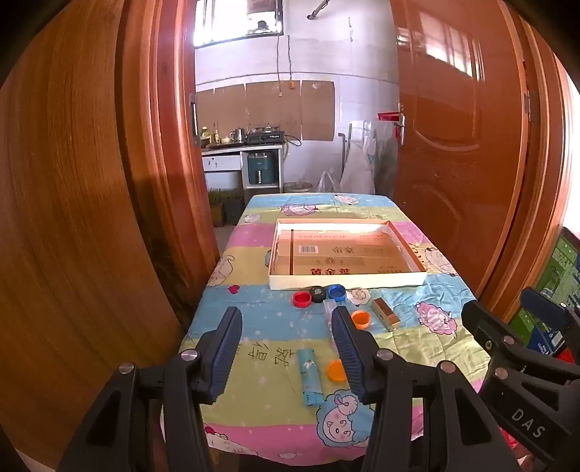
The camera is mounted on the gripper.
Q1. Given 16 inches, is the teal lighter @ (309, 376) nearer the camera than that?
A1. yes

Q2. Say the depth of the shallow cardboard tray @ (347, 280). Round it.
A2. around 15 inches

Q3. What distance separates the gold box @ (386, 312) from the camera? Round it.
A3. around 12 inches

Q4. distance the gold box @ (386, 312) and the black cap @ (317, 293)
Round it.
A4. around 5 inches

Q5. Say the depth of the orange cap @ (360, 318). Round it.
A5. around 13 inches

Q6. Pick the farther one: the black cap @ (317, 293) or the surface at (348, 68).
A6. the surface at (348, 68)

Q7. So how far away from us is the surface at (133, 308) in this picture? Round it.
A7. around 8 inches

